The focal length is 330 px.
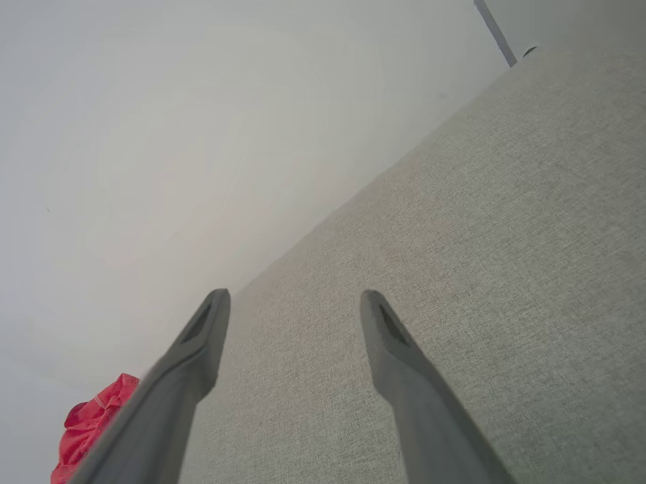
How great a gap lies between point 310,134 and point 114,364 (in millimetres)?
798

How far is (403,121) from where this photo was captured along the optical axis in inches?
22.03

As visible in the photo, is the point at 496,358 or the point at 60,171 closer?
the point at 496,358

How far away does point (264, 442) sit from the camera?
0.803 ft

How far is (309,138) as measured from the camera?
56.3 cm

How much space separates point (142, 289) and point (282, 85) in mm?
524

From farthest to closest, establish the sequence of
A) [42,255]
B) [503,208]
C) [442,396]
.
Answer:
[42,255]
[503,208]
[442,396]

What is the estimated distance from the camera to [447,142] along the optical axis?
13.40 inches

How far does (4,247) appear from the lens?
63.4 centimetres

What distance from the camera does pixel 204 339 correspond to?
0.274ft

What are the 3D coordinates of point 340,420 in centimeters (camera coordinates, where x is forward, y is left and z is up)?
(21.1, -1.0, -11.1)

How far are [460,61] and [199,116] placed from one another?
412 millimetres

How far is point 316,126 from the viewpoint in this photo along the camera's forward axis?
1.819 ft

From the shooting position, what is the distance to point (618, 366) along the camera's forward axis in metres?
0.142

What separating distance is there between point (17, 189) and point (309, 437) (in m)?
0.705

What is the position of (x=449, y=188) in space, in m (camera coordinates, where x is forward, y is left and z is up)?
(0.284, -0.102, 0.043)

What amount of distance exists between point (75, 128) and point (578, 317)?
679 millimetres

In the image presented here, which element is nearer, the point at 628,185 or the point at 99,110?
the point at 628,185

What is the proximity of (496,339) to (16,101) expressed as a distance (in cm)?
72.2

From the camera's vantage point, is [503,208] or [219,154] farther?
[219,154]

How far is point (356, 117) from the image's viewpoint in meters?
0.551

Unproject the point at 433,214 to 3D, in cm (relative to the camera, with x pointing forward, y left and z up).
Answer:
(27.4, -8.6, 2.1)

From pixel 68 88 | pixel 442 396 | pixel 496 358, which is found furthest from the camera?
pixel 68 88
